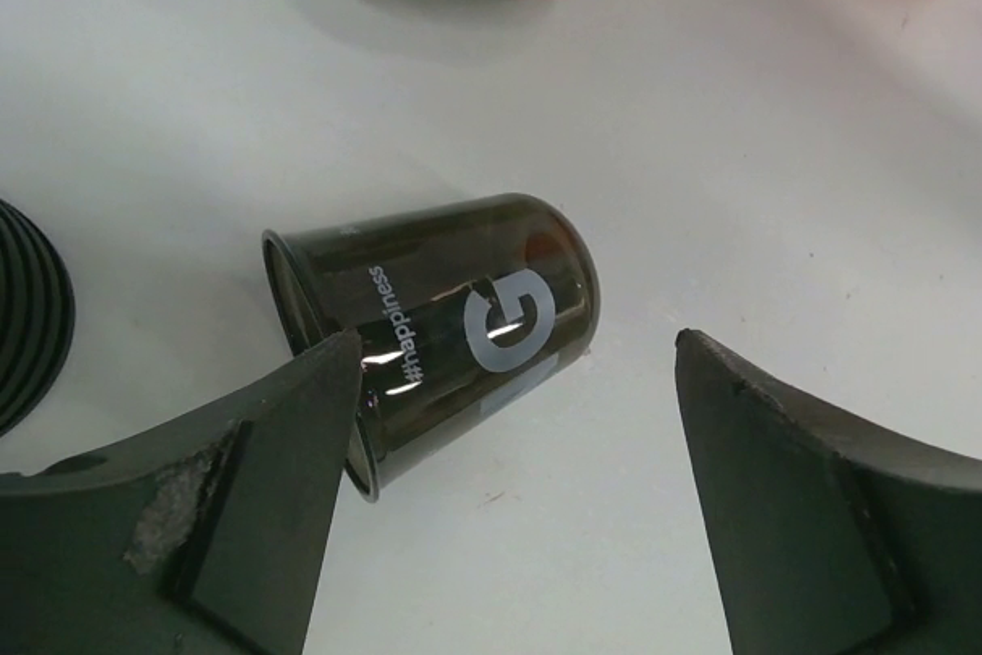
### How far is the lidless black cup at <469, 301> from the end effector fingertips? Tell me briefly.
Estimated at 3.4 cm.

